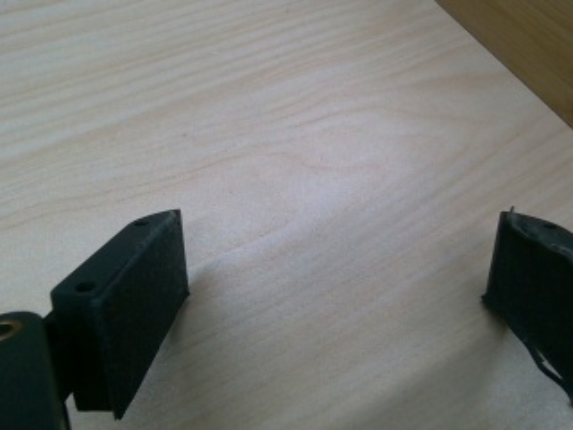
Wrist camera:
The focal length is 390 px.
- Estimate depth: the spot at pixel 240,232. Reply in plain English.
- The camera sees the spot at pixel 240,232 at a depth of 10.9 cm.
- Estimate depth: the spot at pixel 371,77. Reply in plain English.
- The camera sees the spot at pixel 371,77 at a depth of 13.6 cm.
- Estimate depth: the spot at pixel 375,68. Reply in plain English.
- The camera sees the spot at pixel 375,68 at a depth of 13.8 cm.
- Estimate depth: the spot at pixel 76,233. Reply in plain English.
- The camera sees the spot at pixel 76,233 at a depth of 11.2 cm.
- Estimate depth: the spot at pixel 219,411. Reply in plain English.
- The camera sees the spot at pixel 219,411 at a depth of 8.8 cm.
- Estimate depth: the spot at pixel 437,404. Reply in plain English.
- The camera sees the spot at pixel 437,404 at a depth of 8.7 cm.
